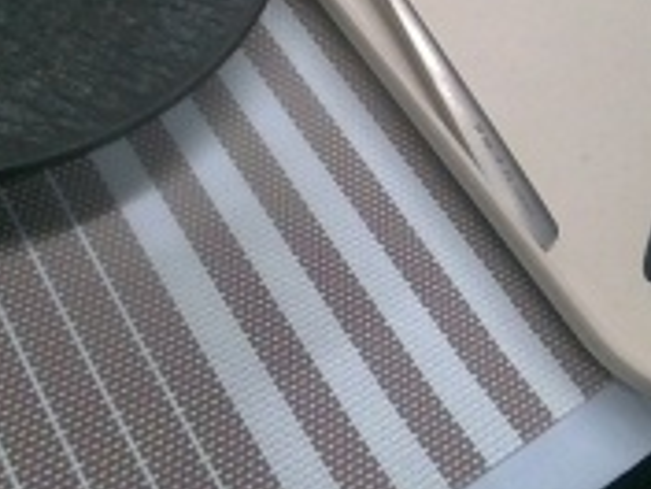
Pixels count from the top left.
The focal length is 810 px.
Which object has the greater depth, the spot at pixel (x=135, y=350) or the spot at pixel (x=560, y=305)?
spot at pixel (x=560, y=305)
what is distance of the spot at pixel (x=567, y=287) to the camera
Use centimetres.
21.5
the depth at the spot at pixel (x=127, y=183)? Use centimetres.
20.3
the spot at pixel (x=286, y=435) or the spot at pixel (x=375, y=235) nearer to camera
spot at pixel (x=286, y=435)
